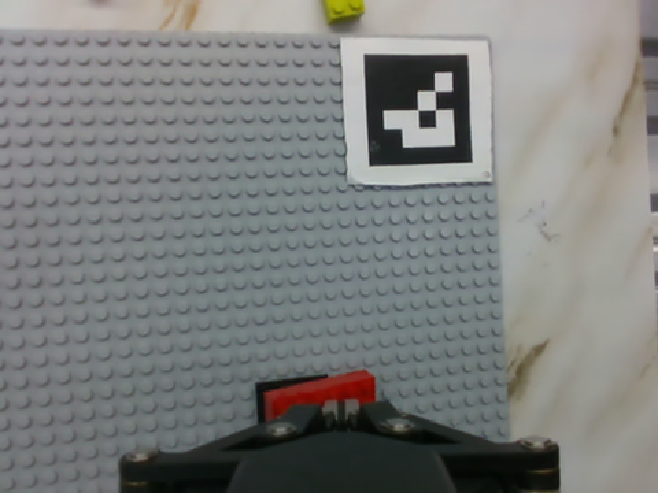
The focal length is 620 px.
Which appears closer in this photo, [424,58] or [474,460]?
[474,460]

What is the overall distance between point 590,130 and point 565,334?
102mm

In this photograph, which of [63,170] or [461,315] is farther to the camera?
[461,315]

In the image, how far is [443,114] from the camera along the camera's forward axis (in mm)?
285

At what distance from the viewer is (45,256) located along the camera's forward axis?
254 millimetres

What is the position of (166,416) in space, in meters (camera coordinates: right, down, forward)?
(-0.068, 0.072, 0.265)

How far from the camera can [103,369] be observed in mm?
259

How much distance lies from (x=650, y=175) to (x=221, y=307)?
22.5 centimetres

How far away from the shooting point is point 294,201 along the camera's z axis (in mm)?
273

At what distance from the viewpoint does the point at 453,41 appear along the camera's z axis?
0.285 meters

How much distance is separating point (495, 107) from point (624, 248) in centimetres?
9.8

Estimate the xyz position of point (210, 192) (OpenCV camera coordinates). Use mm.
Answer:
(-50, -23, 266)

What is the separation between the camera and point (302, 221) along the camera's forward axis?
275 millimetres

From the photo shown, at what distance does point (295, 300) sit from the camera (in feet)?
0.900

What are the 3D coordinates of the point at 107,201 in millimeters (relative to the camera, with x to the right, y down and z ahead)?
(-91, -18, 259)

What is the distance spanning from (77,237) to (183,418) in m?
0.087

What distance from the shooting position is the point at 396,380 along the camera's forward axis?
28.5 cm

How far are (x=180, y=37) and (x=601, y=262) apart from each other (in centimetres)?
22.5

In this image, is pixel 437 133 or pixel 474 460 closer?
pixel 474 460

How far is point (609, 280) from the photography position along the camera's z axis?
30.8cm

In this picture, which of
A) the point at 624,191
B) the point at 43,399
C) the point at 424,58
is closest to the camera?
the point at 43,399

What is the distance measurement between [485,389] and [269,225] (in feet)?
0.424

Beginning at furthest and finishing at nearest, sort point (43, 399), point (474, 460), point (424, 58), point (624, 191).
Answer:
point (624, 191) > point (424, 58) > point (43, 399) > point (474, 460)
